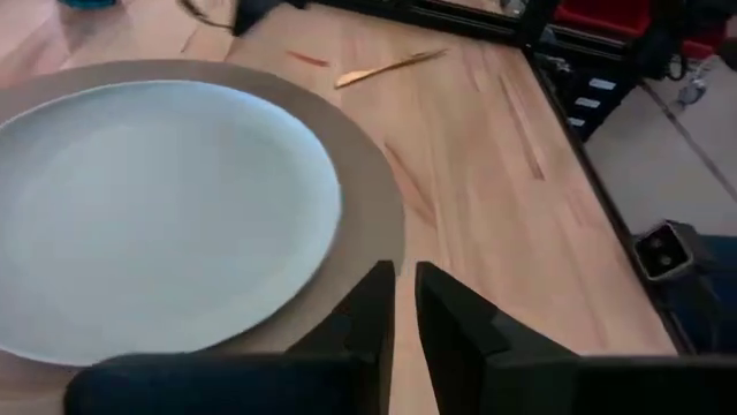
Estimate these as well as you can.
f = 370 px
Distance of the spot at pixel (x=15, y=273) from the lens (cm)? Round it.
23 cm.
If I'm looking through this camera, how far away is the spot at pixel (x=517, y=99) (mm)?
527 mm, roughly.
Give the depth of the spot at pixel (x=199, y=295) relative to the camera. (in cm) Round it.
Approximately 25 cm.
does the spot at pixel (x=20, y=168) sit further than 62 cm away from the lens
no
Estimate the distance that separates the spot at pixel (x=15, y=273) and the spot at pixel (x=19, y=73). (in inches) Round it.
Best guess: 9 in.
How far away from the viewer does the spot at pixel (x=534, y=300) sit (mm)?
Approximately 319 mm.
